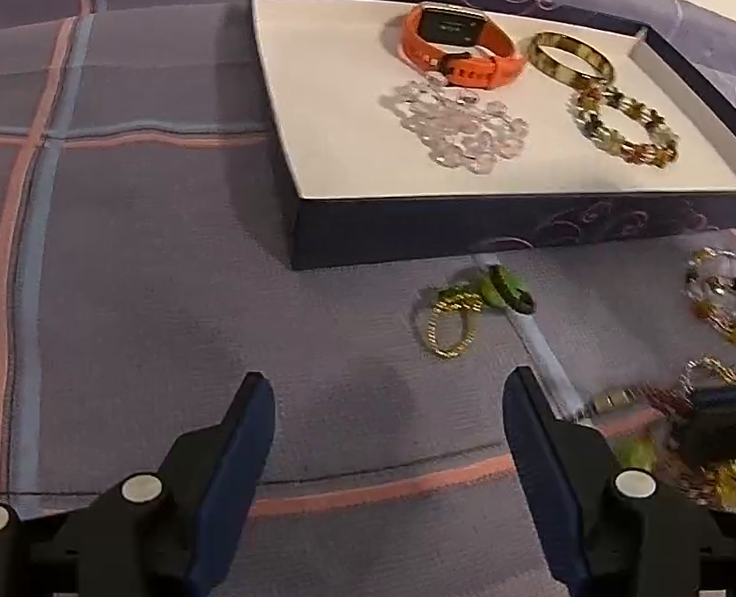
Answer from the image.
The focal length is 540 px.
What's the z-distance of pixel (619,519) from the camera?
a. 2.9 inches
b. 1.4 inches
a.
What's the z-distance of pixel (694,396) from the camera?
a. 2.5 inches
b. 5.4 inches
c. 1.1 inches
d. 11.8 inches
b.
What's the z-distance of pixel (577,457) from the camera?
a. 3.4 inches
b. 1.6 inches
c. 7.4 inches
a.
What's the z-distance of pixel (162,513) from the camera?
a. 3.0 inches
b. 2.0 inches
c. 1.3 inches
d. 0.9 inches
a.
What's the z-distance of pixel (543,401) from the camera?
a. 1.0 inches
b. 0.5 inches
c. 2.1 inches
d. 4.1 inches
d.
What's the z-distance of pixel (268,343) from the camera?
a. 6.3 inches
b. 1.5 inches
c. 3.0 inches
a.
